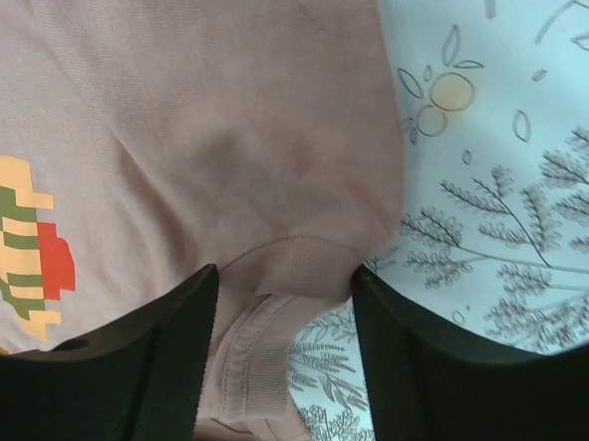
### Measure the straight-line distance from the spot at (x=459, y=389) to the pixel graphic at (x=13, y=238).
about 17.8 cm

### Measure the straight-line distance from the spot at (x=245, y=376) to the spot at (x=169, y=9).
about 14.0 cm

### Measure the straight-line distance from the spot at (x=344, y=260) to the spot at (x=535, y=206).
about 6.6 cm

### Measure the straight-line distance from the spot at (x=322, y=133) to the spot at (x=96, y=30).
about 7.7 cm

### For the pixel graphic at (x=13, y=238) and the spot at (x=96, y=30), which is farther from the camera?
the pixel graphic at (x=13, y=238)

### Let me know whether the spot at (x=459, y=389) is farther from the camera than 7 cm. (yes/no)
no

